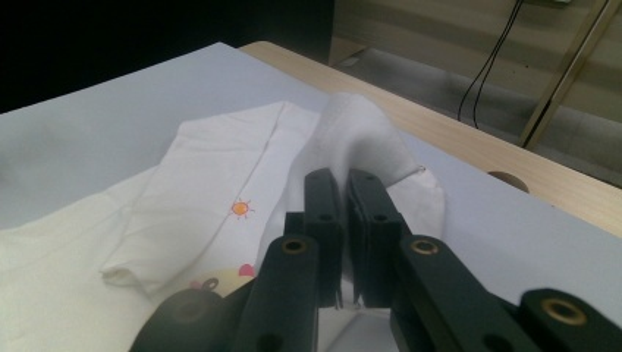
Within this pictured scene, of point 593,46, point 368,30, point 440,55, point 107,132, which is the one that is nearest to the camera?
point 107,132

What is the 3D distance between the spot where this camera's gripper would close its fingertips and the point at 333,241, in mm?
37

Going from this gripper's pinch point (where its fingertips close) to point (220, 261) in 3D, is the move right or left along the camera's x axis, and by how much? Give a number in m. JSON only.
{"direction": "left", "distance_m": 0.084}

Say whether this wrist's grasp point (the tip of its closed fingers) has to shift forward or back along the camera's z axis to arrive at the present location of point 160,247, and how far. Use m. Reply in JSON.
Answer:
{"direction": "forward", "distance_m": 0.158}

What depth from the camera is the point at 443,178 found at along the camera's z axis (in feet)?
1.10

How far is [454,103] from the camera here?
1.67 meters

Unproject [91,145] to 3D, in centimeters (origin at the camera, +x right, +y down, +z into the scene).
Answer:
(-26.9, -3.6, 38.9)

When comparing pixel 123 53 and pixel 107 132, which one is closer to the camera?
pixel 107 132

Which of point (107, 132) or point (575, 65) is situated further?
point (575, 65)

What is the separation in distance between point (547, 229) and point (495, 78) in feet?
4.01

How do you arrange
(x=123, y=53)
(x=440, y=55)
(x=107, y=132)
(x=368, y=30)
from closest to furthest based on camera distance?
(x=107, y=132) < (x=123, y=53) < (x=440, y=55) < (x=368, y=30)

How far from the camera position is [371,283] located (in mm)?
77

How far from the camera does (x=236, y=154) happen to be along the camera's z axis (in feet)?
1.20

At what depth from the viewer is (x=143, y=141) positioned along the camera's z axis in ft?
1.29

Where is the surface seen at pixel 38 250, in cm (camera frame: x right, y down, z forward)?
(-23.7, 6.6, 27.6)

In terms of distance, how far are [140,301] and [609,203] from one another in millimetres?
462

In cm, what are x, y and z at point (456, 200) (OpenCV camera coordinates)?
(14.4, 2.5, 31.2)

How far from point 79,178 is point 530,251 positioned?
45.2cm

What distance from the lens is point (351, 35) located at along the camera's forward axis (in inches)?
65.15

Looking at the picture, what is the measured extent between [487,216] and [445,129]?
0.17 meters

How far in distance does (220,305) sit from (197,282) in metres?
0.22

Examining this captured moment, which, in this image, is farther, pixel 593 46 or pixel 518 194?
pixel 593 46

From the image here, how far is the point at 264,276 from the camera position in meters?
0.06

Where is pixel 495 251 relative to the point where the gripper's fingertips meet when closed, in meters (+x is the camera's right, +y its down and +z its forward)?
(0.148, 0.059, 0.157)

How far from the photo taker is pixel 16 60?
23.86 inches

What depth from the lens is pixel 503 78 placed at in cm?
127.3

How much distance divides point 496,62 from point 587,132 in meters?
0.61
